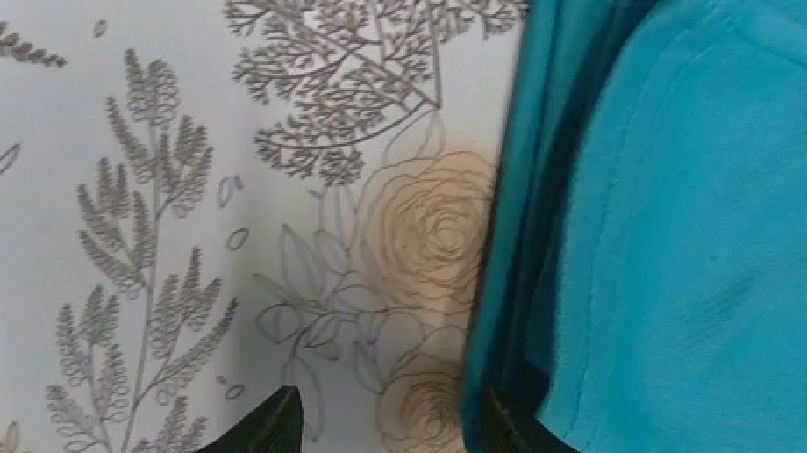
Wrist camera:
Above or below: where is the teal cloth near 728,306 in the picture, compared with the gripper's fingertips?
above
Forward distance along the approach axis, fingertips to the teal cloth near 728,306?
roughly 2.5 cm
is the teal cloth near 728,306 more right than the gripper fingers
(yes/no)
yes
